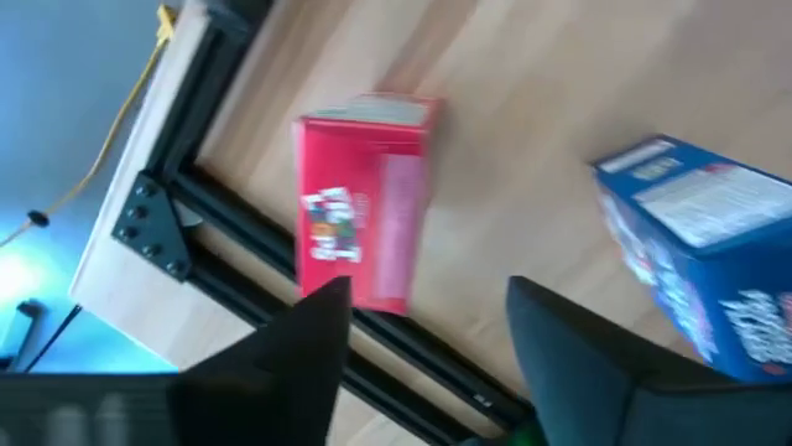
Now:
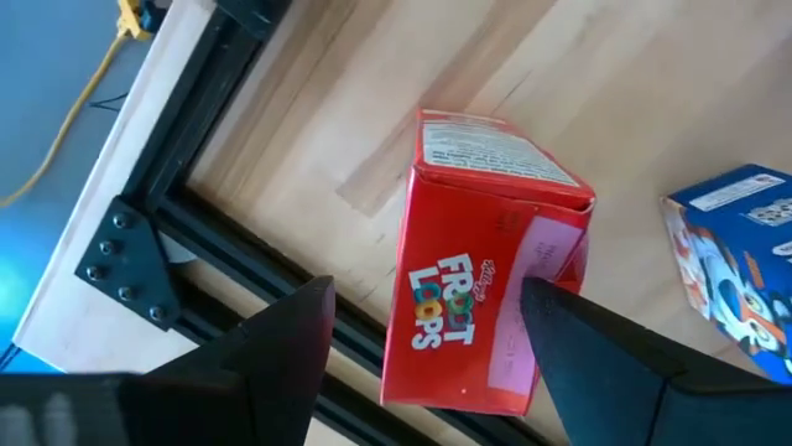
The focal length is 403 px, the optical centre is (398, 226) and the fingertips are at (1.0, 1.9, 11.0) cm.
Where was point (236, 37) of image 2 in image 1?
[224, 45]
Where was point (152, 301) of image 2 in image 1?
[170, 258]
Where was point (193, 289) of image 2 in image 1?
[202, 249]
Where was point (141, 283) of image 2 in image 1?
[161, 242]
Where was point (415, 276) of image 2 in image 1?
[308, 200]
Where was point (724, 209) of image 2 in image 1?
[625, 171]
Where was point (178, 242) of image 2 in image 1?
[189, 208]
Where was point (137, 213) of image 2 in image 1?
[157, 184]
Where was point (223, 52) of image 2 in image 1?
[214, 59]
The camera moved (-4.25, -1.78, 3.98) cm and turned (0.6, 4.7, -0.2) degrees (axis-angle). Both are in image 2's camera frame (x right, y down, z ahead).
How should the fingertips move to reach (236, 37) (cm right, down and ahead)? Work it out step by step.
Same point in image 1: (224, 45)
Lens distortion: small
Corrected for the turn = (224, 45) rotated by (-0.6, -4.7, 0.2) degrees = (185, 42)
Disparity in x = 185 - 236 = -51 px
Pixels from centre = 185 - 398 = -213 px
Depth = (focal length * move right - pixels from centre * move ahead) / disparity = (403 * (-4.25) - (-213) * 3.98) / (-51) = (-1712.75 - (-847.74)) / (-51) = -865.01 / (-51) = 17.0 cm
Right of the camera = (x - centre x) * depth / focal length = (236 - 398) * 17.0 / 403 = -6.8 cm
Down from the camera = (y - centre y) * depth / focal length = (37 - 226) * 17.0 / 403 = -8.0 cm
Offset = (right, down, depth) - fingertips = (-6.8, -8.0, 17.0) - (1.0, 1.9, 11.0) = (-7.8, -9.9, 6.0) cm
If I closed now, would that point be between the fingertips? no
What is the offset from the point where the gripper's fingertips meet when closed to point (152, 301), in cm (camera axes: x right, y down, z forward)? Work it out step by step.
Same point in image 1: (170, 258)
Lens distortion: small
Corrected for the turn = (170, 258) rotated by (-0.6, -4.7, 0.2) degrees = (124, 263)
Disparity in y = 263 - 301 = -38 px
Pixels from centre = 263 - 226 = 37 px
Depth = (focal length * move down - pixels from centre * move ahead) / disparity = (403 * (-1.78) - 37 * 3.98) / (-38) = (-717.34 - 147.26) / (-38) = -864.6 / (-38) = 22.8 cm
Right of the camera ~ -14.1 cm
Down from the camera ~ 4.3 cm
Offset = (right, down, depth) - fingertips = (-14.1, 4.3, 22.8) - (1.0, 1.9, 11.0) = (-15.1, 2.4, 11.8) cm
If I closed now, would that point be between the fingertips? no
